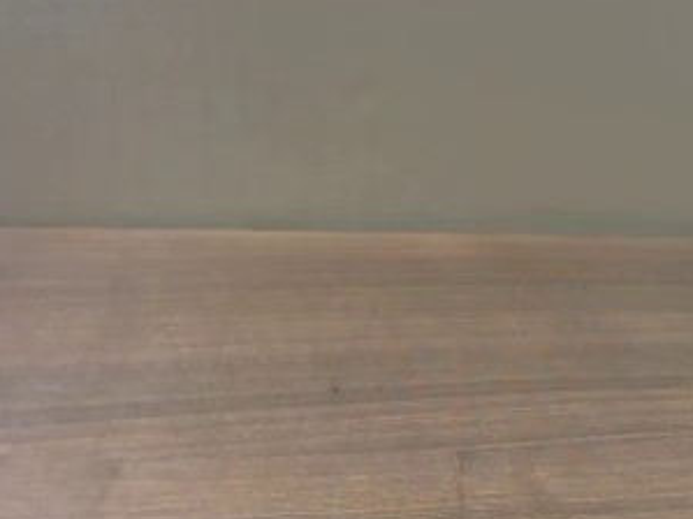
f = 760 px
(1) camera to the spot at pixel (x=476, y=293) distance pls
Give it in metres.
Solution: around 0.535 metres
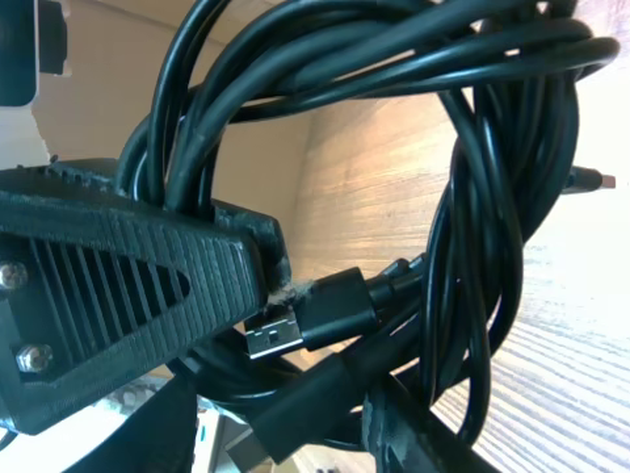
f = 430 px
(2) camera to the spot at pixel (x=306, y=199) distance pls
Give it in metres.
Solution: around 0.835 metres
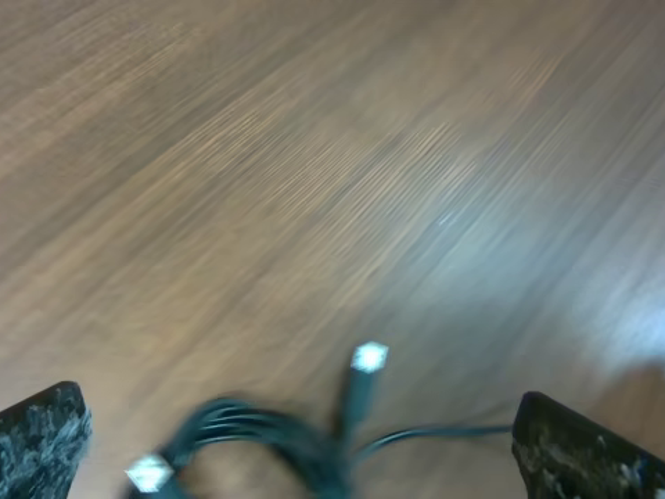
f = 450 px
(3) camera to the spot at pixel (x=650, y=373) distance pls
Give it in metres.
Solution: around 0.273 metres
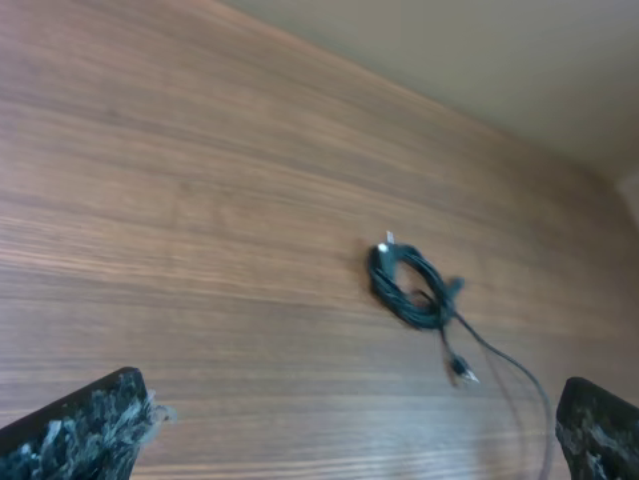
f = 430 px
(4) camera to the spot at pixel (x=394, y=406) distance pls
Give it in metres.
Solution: around 0.379 metres
